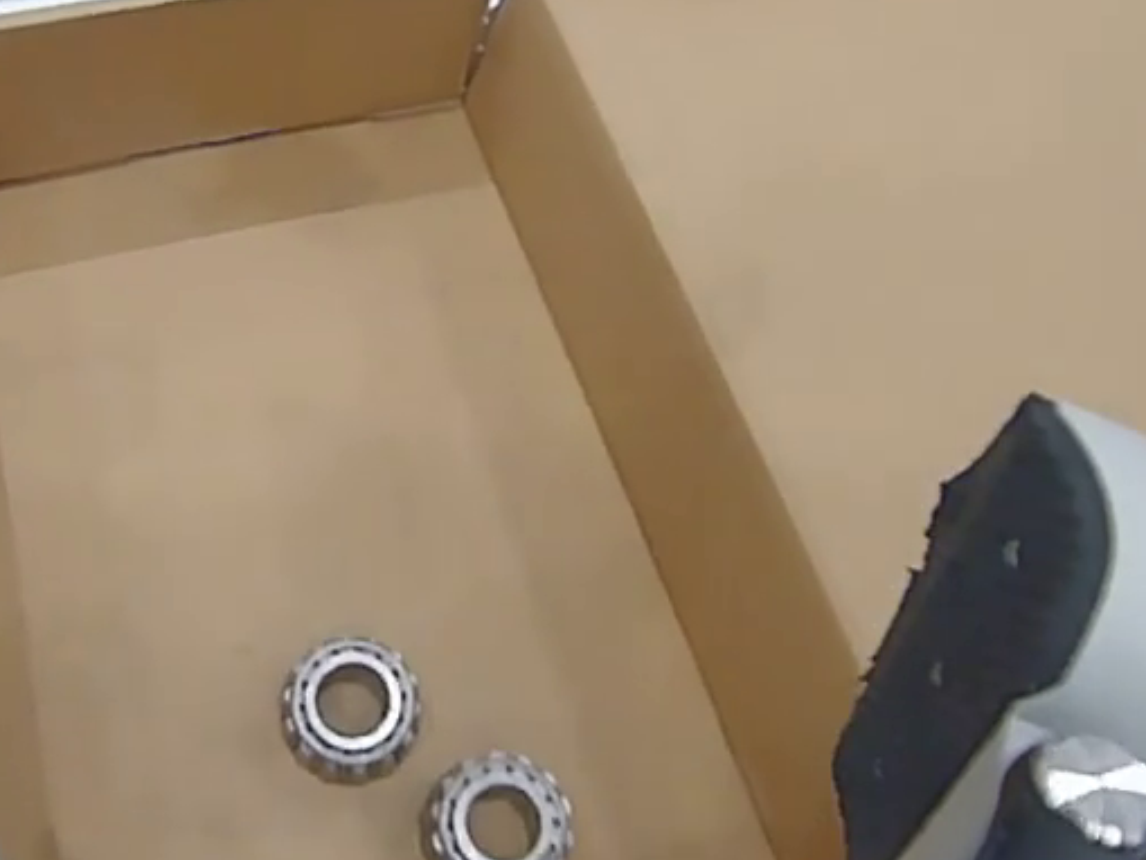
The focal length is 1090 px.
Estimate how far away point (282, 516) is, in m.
0.32
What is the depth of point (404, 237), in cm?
37.2
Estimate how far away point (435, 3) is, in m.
0.36
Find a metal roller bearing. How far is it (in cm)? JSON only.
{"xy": [347, 755], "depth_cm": 28.0}
